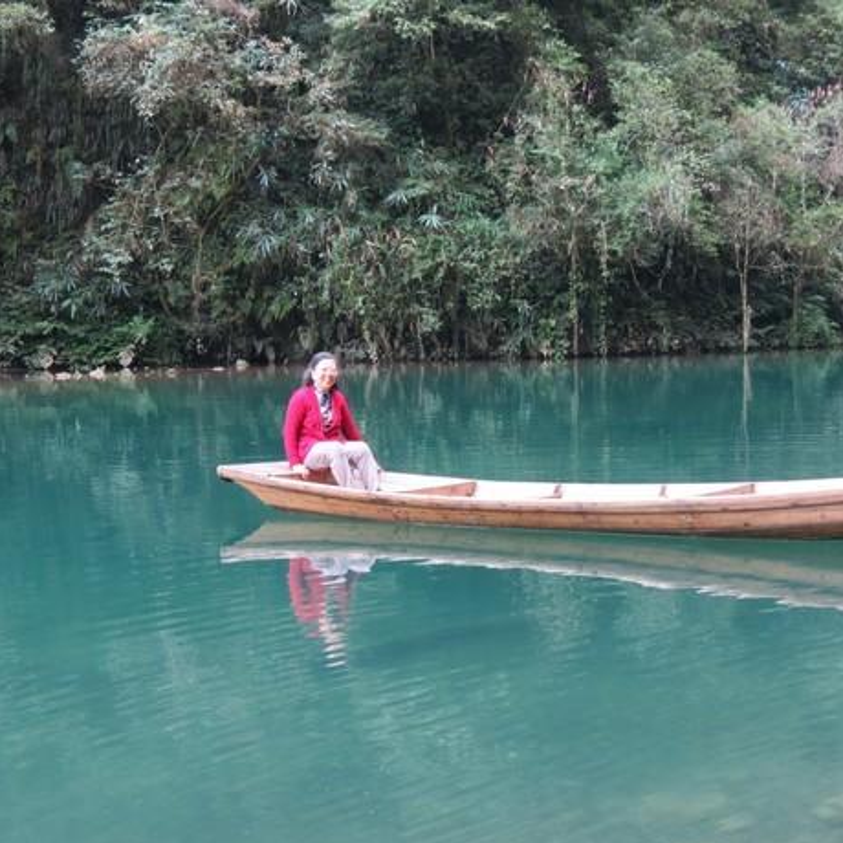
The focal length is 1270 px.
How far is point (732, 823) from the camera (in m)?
4.059
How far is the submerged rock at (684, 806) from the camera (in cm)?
421.1
